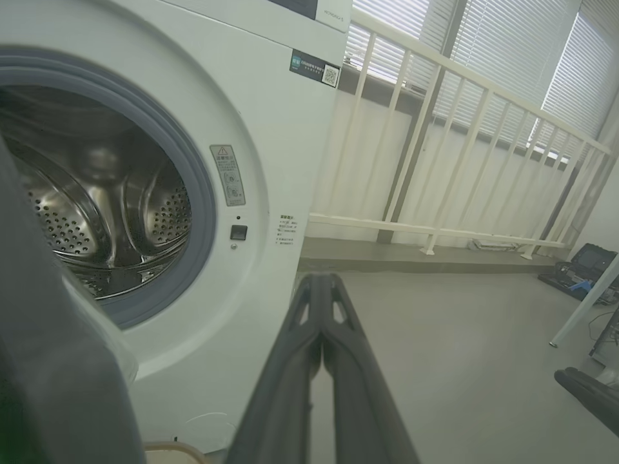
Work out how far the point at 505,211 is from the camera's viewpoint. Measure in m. Approximately 2.10 m
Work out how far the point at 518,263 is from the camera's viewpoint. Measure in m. Approximately 2.12 m
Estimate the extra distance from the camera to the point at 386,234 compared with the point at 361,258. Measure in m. Approximately 0.33 m
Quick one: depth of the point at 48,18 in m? Approximately 0.30 m
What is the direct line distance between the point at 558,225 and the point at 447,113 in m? Approximately 1.67 m
